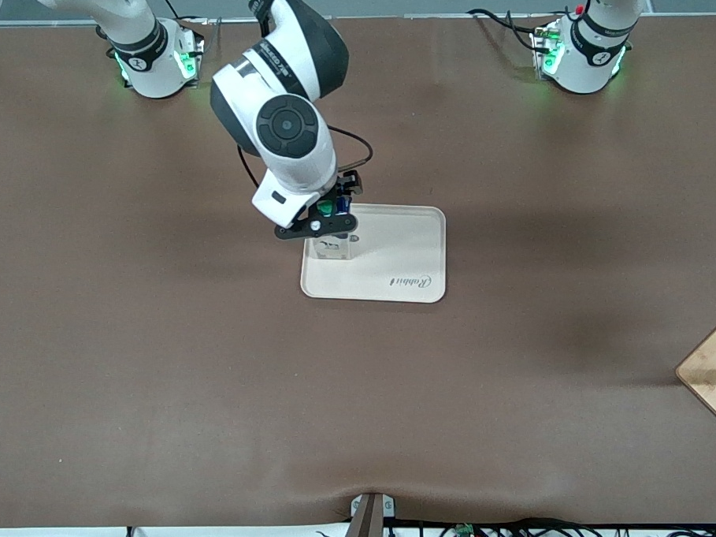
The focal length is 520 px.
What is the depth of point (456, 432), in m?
0.999
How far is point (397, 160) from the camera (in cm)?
121.2
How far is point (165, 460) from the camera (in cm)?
99.3
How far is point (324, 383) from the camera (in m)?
1.039
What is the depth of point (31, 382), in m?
1.048
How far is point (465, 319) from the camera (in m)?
1.074
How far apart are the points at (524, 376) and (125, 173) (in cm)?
99.7
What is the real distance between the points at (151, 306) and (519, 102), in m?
0.968
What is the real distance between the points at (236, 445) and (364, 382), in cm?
27.2
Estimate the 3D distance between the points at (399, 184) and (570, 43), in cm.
50.1
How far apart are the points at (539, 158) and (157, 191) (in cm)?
88.9
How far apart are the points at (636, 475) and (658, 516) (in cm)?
7.4
